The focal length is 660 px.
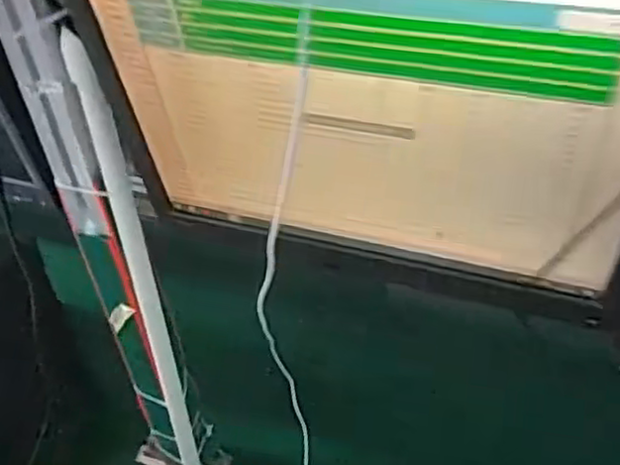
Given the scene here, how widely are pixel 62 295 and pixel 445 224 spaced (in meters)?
0.64

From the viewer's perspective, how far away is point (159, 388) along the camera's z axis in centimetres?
71.9

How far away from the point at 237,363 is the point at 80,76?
49.0 cm

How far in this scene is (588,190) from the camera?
38.3cm

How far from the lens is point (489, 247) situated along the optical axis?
455mm

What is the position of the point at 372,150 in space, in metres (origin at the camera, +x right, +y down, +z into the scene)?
(0.044, -0.056, 0.460)

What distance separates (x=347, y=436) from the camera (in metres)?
0.74

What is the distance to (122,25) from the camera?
1.383 ft

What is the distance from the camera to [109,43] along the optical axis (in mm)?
437

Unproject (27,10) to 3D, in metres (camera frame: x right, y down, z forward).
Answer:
(-0.193, -0.151, 0.456)

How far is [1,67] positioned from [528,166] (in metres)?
0.39

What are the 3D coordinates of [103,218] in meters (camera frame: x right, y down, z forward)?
(-0.180, -0.011, 0.577)

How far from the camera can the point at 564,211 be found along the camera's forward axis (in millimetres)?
403

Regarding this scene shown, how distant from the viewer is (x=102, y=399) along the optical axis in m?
0.92

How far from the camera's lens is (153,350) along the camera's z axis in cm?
68.4

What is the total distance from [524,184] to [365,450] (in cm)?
42.5
